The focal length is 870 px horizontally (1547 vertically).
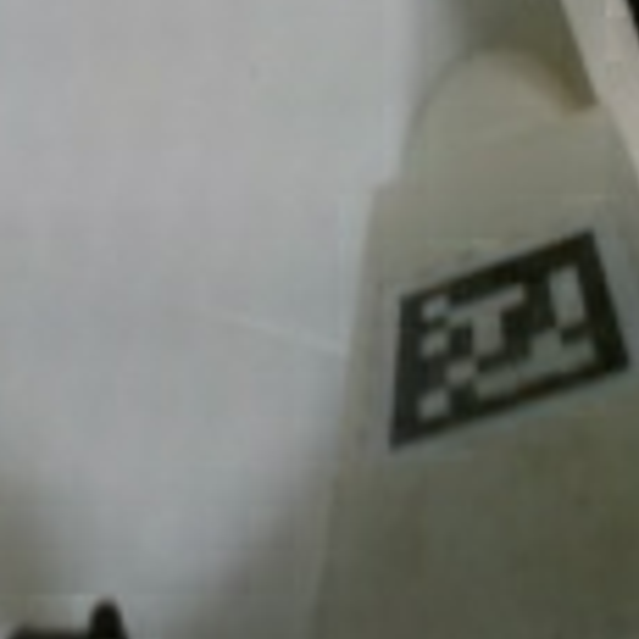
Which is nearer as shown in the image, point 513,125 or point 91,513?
point 513,125

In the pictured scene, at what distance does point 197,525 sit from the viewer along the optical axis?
0.498 ft

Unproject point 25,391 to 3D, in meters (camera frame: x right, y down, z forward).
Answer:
(-0.048, 0.006, 0.153)

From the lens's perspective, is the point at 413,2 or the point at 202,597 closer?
the point at 413,2

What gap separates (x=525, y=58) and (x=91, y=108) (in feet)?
0.22

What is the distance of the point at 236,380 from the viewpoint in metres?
0.14

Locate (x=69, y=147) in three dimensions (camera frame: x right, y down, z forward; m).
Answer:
(-0.039, -0.015, 0.143)

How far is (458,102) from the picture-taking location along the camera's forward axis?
13.0 cm

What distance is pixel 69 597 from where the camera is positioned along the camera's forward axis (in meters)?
0.16

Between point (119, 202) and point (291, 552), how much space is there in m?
0.04

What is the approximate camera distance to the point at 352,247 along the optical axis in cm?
13.7

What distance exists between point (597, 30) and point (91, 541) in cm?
9.6

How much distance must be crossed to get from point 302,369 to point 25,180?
1.83 inches

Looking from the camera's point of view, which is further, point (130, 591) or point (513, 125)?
point (130, 591)

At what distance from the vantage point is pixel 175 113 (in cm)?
13.9

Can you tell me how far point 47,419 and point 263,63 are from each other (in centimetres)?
5.1

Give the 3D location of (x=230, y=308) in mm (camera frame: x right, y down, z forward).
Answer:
(-14, -1, 143)

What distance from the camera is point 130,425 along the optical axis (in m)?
0.15

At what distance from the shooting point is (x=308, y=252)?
0.14m

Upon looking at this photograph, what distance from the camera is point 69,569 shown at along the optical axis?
15.8 centimetres

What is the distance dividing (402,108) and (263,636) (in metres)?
0.06
